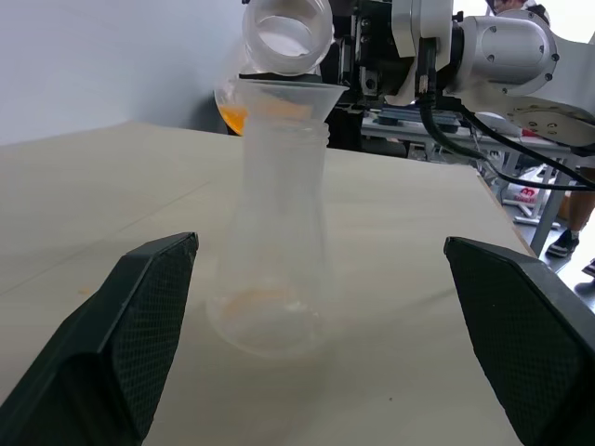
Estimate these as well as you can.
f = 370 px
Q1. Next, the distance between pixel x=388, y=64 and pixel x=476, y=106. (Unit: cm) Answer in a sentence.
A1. That's roughly 8.8 cm.

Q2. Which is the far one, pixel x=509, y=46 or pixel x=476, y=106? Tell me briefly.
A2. Farther: pixel x=476, y=106

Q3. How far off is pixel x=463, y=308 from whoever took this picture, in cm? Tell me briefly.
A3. Looks like 9.2 cm.

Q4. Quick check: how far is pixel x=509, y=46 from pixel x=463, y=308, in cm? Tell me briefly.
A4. Close to 21.0 cm.

